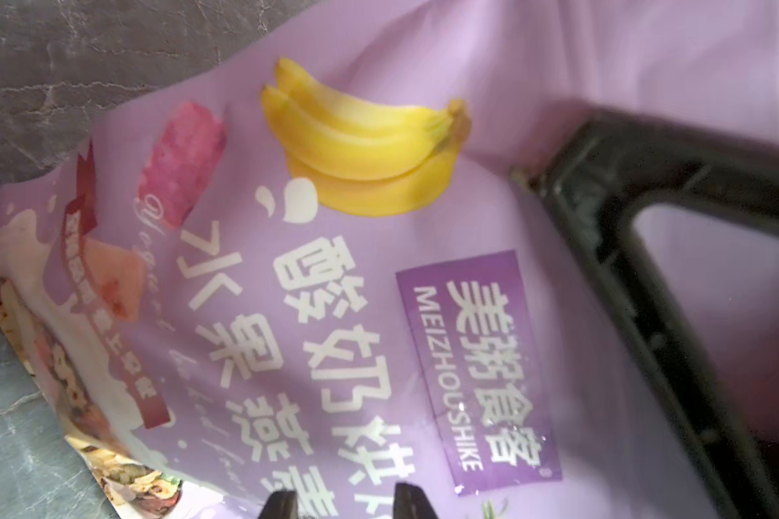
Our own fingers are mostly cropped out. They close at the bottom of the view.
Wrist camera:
Determine the left-right offset of the soft lilac foil pouch from the fingertips. Give it in inches.
0.2 inches to the left
